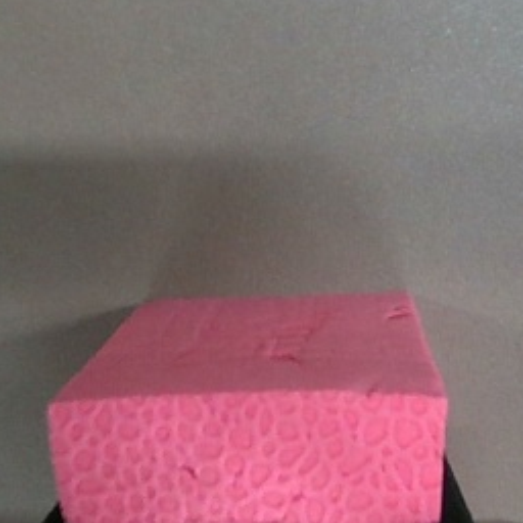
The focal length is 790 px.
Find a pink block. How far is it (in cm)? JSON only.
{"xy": [246, 442], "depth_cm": 11.8}
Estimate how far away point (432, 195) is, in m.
0.174
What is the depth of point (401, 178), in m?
0.174
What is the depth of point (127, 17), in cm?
17.0
